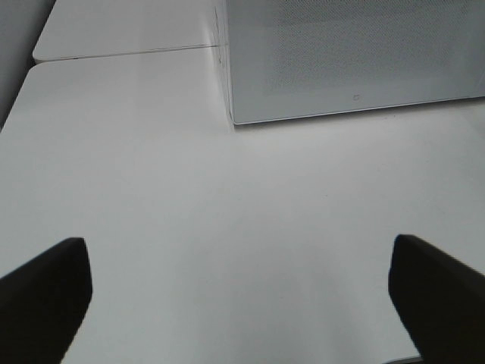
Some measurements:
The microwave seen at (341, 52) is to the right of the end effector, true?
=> yes
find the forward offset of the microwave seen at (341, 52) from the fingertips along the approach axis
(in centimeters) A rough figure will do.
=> Looks like 33 centimeters.
